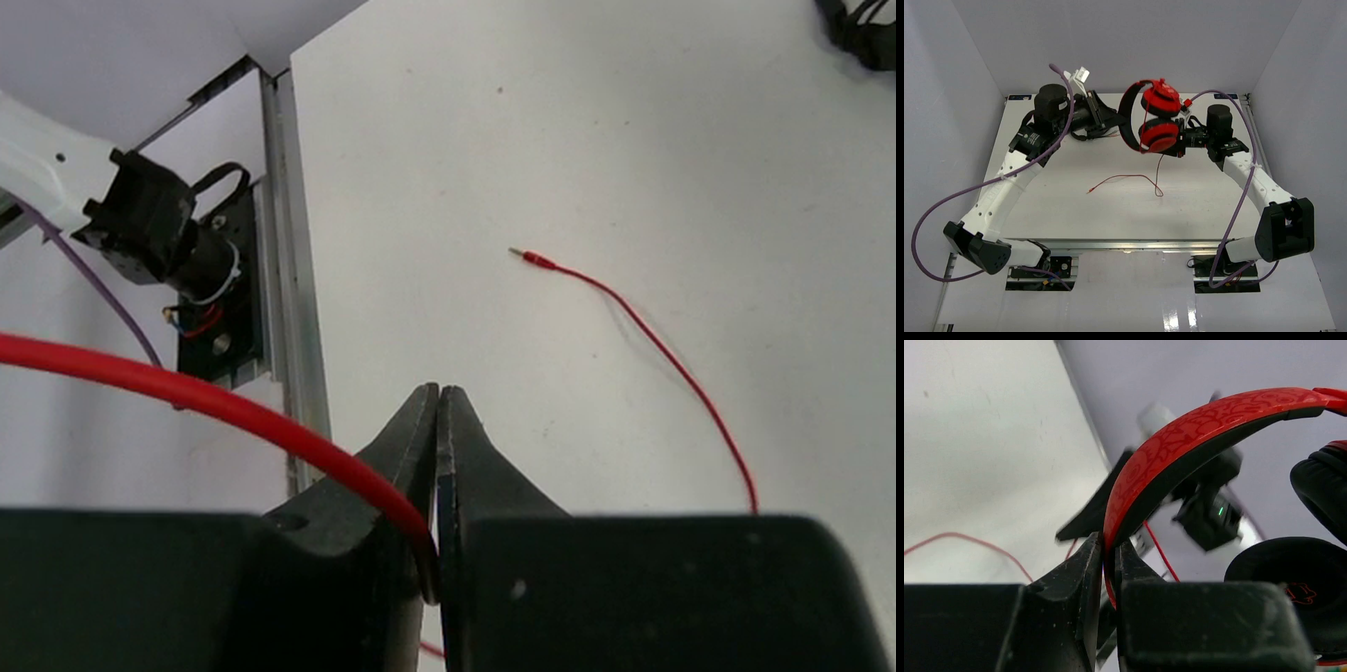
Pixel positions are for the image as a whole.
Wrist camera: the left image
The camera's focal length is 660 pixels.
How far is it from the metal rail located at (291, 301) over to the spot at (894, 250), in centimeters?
Approx. 44.5 cm
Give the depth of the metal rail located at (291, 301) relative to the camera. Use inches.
Approx. 22.9 in
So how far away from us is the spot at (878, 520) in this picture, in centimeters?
Approx. 30.0 cm
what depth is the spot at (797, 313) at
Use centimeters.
Approx. 35.7 cm
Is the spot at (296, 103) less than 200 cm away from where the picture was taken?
Yes
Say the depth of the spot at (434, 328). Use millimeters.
Approx. 483 mm
